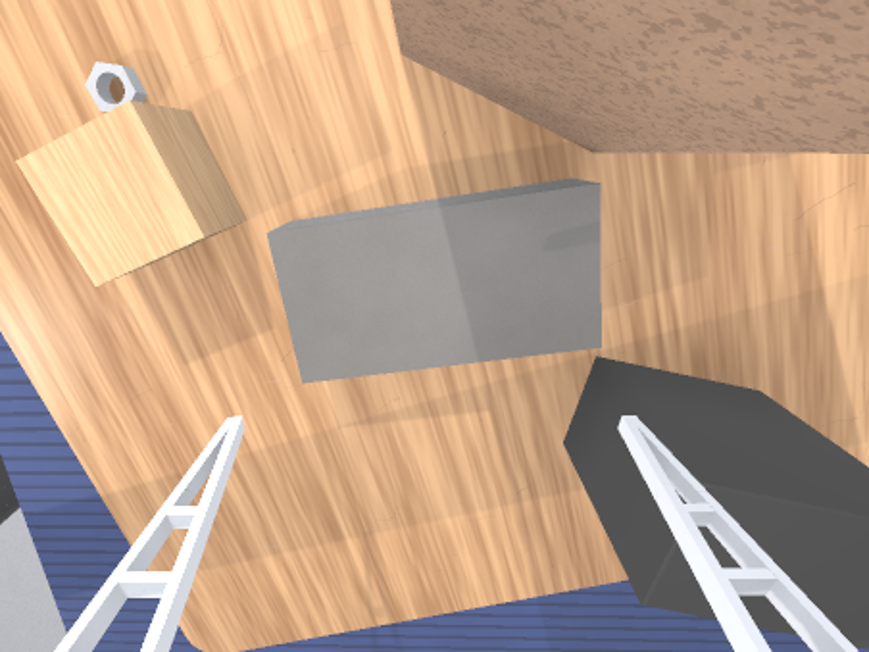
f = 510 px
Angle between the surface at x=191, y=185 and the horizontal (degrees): 90
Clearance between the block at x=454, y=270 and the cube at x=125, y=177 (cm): 1.8
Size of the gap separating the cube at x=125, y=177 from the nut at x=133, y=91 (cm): 0.7
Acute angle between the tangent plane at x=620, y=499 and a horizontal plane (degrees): 90
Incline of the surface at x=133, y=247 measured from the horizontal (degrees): 0
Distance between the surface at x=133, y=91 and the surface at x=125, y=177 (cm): 4.7
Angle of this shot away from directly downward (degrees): 19
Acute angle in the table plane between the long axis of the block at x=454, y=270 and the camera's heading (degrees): 87
